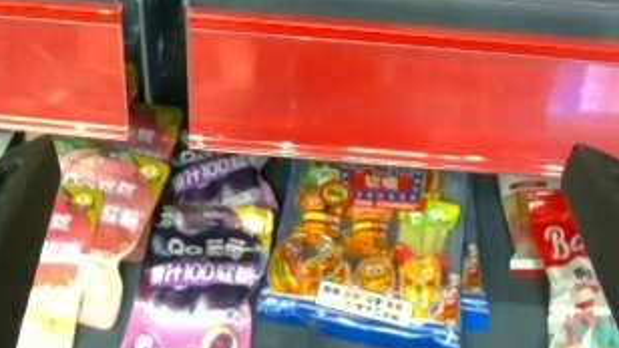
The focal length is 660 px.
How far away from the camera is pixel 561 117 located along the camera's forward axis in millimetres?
198

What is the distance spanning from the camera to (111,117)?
0.205 metres

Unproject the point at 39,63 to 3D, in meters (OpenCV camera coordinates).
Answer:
(-0.081, -0.033, 0.191)

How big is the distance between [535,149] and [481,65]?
3.7cm

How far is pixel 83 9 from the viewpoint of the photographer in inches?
7.04

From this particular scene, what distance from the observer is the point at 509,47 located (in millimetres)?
183

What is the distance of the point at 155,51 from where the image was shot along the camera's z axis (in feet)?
0.636

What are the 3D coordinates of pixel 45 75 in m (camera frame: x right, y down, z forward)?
(-0.080, -0.030, 0.194)

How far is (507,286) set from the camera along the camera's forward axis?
1.925 feet

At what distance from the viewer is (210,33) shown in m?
0.181

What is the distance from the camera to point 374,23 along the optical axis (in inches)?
7.27

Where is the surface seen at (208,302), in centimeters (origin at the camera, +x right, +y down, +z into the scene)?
(-8.5, 10.7, 53.9)

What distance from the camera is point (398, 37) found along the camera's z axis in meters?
0.181
